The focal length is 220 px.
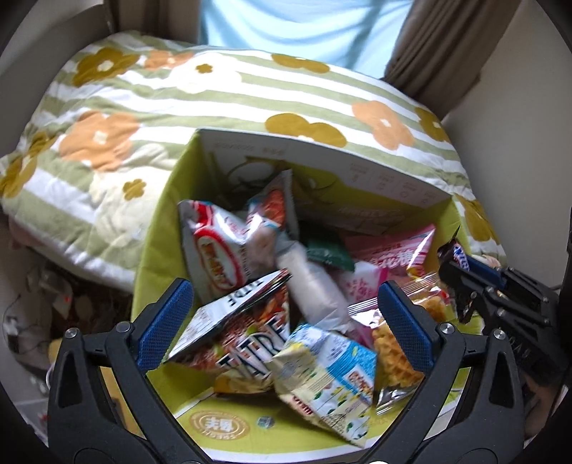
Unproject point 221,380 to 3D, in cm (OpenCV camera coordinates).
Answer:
(-6.3, 16.0, 16.8)

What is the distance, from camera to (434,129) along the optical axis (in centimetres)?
91.2

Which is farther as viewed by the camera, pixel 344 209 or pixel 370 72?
pixel 370 72

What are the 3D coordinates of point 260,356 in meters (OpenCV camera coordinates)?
(-0.020, 0.107, 0.147)

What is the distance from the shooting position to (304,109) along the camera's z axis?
0.721m

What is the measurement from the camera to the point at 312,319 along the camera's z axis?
0.174 meters

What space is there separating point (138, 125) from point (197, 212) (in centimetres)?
59.0

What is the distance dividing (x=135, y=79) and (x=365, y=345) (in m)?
1.042

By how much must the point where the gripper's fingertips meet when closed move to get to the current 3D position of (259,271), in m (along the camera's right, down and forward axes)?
(-0.025, 0.015, 0.073)

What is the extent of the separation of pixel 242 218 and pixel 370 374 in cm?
19.0

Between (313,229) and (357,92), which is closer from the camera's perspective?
(313,229)

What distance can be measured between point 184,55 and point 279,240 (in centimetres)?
107.8

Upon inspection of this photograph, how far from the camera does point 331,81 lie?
83.4cm

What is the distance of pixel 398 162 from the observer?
2.408 ft

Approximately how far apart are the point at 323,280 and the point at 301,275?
0.022 metres

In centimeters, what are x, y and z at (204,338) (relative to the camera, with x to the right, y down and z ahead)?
(-6.2, 9.1, 14.3)

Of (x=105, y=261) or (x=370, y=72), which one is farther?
(x=370, y=72)

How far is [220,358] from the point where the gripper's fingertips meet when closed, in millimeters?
88

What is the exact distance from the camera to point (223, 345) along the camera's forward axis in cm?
14.4

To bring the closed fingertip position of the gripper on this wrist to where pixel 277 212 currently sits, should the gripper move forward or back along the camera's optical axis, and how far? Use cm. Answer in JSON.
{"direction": "forward", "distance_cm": 8.1}

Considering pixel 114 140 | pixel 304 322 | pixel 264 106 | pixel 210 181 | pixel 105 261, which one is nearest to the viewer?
pixel 304 322

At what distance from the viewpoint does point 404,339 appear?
0.074 meters

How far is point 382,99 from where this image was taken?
88.1 centimetres

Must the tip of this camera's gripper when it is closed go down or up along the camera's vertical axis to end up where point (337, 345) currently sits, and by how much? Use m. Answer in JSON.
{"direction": "down", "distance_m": 0.065}

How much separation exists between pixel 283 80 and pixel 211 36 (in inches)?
24.93

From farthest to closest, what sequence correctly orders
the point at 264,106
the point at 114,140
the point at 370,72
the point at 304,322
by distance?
the point at 370,72 → the point at 264,106 → the point at 114,140 → the point at 304,322

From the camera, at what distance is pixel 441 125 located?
37.89 inches
